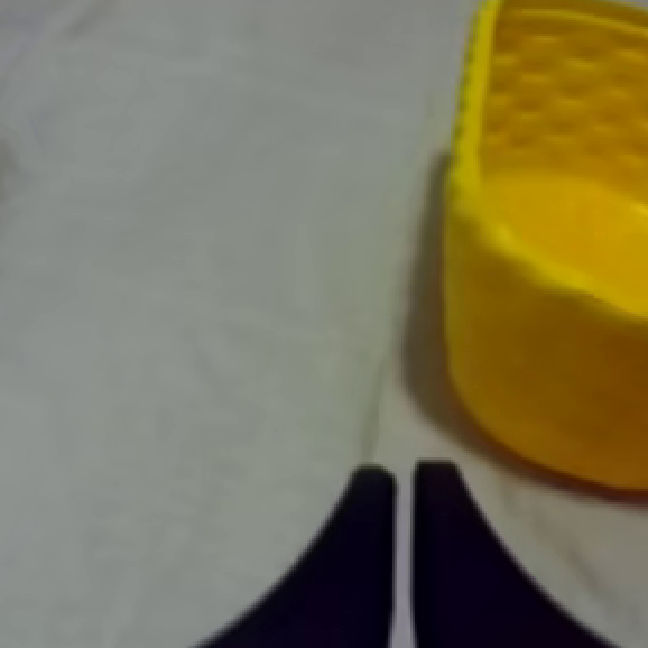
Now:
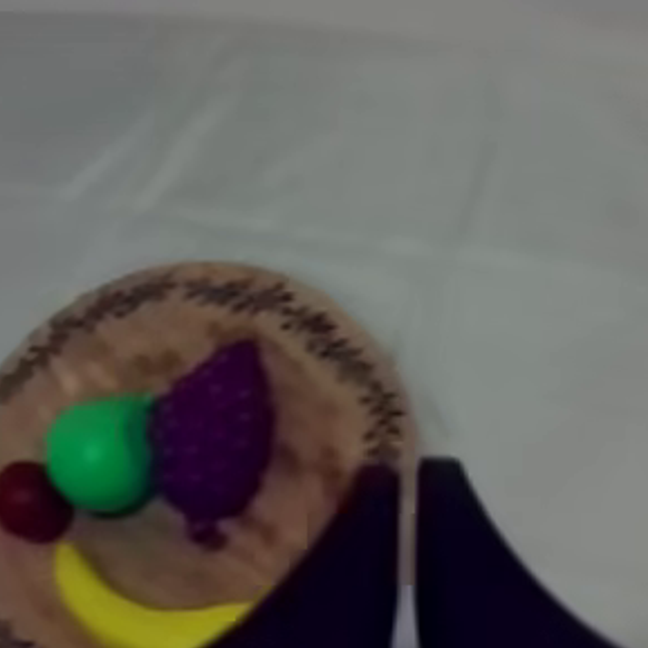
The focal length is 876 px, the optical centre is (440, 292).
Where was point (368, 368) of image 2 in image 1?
out of view
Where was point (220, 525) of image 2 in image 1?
out of view
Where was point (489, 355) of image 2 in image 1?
[80, 116]
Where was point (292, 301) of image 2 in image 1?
out of view
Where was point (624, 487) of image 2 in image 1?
[213, 233]
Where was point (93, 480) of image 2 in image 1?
out of view
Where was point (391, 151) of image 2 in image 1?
out of view
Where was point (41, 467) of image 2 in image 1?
out of view
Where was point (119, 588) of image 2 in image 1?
out of view
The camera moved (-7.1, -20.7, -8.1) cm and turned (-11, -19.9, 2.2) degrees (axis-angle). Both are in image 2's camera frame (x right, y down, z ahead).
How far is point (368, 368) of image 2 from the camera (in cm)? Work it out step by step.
Match in image 1: out of view, so can't triangulate
Depth ≈ 50.3 cm
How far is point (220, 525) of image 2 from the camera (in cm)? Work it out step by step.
Match in image 1: out of view, so can't triangulate
Depth ≈ 46.5 cm
